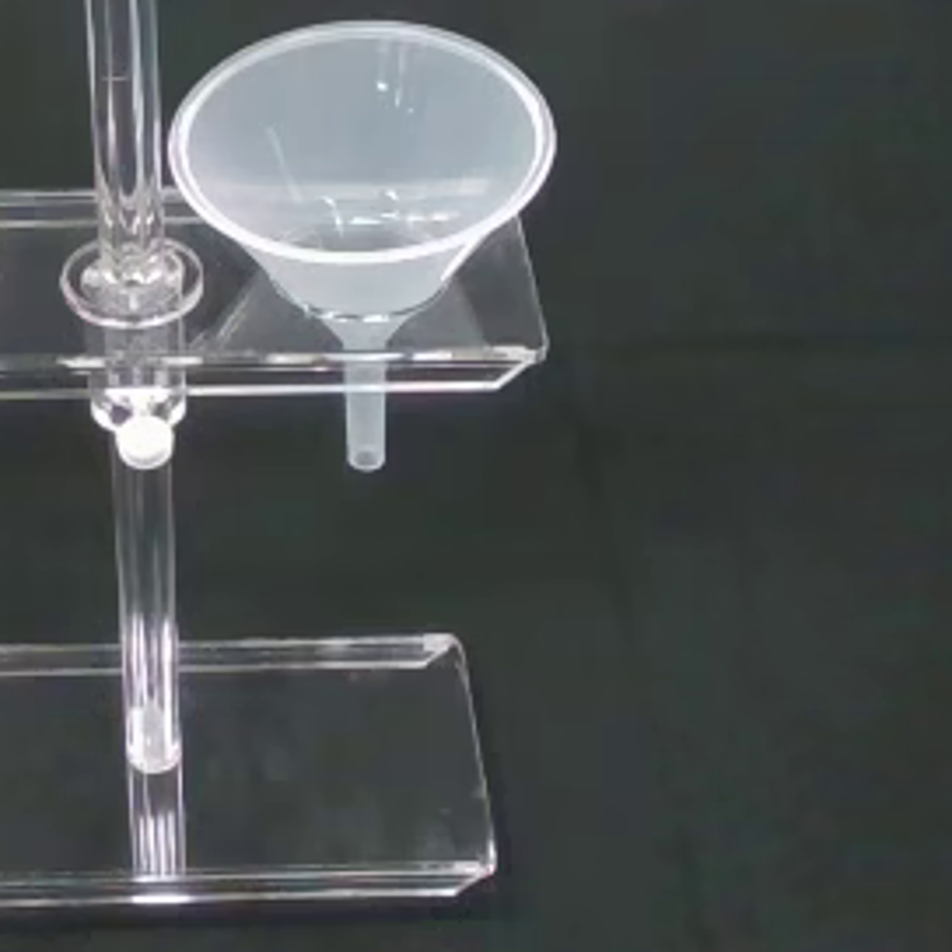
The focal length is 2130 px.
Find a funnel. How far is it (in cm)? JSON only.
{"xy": [362, 190], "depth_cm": 53.1}
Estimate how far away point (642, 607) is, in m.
0.704
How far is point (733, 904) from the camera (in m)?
0.612
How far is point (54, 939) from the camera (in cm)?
60.0
